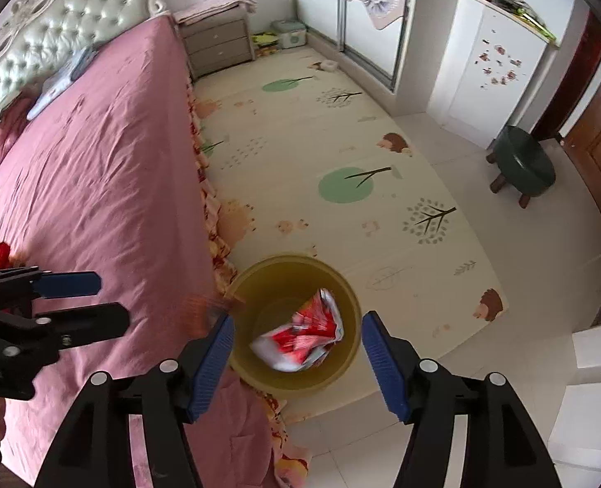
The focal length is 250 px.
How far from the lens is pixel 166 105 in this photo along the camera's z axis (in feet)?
1.683

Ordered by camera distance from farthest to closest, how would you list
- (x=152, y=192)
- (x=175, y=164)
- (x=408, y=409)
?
(x=175, y=164) > (x=152, y=192) > (x=408, y=409)

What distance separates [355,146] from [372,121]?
202mm

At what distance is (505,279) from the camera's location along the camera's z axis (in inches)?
29.15

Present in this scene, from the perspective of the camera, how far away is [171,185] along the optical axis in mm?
416

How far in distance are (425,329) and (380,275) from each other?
0.764ft

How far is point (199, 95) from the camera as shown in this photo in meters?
1.210

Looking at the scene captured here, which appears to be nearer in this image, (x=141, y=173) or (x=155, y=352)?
(x=155, y=352)

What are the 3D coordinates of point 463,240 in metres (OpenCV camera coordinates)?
(0.604, -0.017, 0.798)

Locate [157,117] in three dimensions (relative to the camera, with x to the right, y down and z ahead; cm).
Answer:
(-31.6, -28.6, 44.8)

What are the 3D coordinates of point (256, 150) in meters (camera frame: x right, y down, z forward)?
(-0.184, -0.392, 0.998)

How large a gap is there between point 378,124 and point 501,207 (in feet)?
2.232

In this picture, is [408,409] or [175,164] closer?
[408,409]

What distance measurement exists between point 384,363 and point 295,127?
111.2 centimetres

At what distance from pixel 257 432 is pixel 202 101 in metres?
1.478

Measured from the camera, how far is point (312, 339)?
0.791 ft

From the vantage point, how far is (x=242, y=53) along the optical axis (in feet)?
4.175

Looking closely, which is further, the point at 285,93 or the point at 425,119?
the point at 285,93

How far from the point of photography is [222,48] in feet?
3.876

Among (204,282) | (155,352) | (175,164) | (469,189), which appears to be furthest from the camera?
(469,189)

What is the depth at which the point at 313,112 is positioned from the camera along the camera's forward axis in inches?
42.56

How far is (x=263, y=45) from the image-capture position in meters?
1.328

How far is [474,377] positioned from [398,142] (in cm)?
97.6
